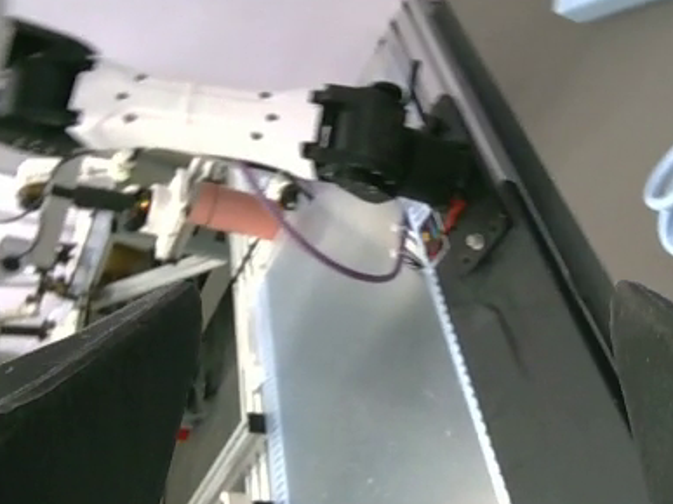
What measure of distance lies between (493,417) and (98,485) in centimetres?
43.9

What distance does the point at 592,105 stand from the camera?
481 millimetres

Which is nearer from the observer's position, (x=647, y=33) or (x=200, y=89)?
(x=647, y=33)

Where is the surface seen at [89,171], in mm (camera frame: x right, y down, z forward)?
(-519, -174, 1508)

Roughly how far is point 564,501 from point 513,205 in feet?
0.736

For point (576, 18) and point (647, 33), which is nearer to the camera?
point (647, 33)

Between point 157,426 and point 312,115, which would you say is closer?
point 157,426

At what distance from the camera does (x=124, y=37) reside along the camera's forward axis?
799 millimetres

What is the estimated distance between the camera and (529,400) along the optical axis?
0.479m

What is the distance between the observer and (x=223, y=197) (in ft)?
3.334

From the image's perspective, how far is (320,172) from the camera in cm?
55.0

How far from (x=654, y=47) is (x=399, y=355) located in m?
0.360

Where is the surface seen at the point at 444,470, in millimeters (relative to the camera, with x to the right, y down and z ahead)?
(88, 176, 557)

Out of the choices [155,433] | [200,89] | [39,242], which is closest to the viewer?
[155,433]

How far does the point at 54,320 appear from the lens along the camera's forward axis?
324.5 cm

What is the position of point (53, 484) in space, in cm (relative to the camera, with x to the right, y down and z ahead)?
(-3.7, 3.0, 9.6)

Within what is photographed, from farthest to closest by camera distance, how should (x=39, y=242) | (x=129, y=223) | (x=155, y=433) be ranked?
(x=129, y=223)
(x=39, y=242)
(x=155, y=433)

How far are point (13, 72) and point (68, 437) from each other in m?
0.479

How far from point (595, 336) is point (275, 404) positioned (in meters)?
0.550

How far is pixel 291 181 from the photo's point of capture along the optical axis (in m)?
0.977

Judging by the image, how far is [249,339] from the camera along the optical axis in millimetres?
1066

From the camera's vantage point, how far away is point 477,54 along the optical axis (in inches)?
25.28

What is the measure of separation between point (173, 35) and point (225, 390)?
3.048 meters
